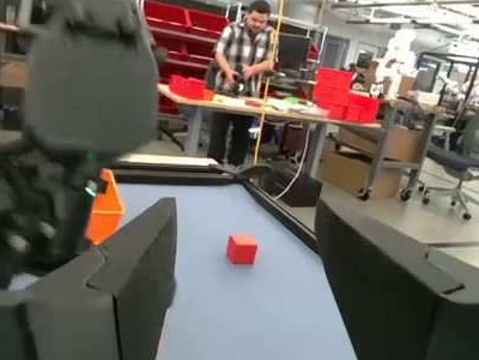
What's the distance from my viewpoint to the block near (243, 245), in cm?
50cm.
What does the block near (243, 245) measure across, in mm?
39mm.
